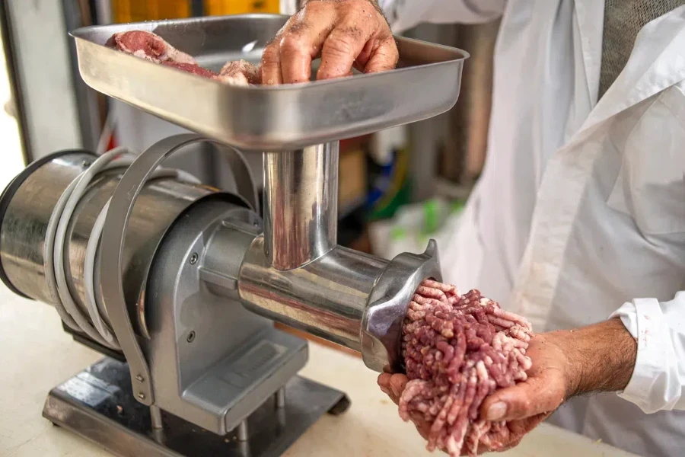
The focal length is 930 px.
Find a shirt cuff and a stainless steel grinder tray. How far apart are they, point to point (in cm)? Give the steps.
Shirt cuff: at (648, 352), depth: about 94.8 cm
Stainless steel grinder tray: at (262, 103), depth: about 72.0 cm
Gap across the image: about 43.4 cm
Depth gap = 94.8 - 72.0 = 22.8 cm
Distance = sqrt(gap across the image^2 + depth gap^2) = sqrt(43.4^2 + 22.8^2) = 49.0 cm
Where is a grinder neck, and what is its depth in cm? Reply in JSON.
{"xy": [300, 204], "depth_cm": 90.0}
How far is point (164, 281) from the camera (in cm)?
94.4
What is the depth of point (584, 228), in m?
1.17
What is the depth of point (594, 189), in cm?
115.8
